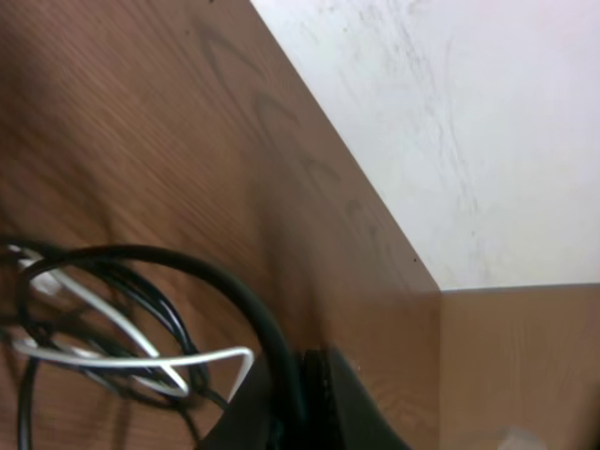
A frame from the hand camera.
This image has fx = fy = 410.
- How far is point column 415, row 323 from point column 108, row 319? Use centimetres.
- Somewhere around 70.1 centimetres.
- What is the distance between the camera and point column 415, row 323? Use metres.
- About 0.845 metres.
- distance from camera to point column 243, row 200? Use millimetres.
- About 402 millimetres.
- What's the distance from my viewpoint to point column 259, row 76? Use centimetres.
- Somewhere near 45.1 centimetres.
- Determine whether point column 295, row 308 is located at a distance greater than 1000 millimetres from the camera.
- no
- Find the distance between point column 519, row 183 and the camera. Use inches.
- Somewhere near 26.0 inches.
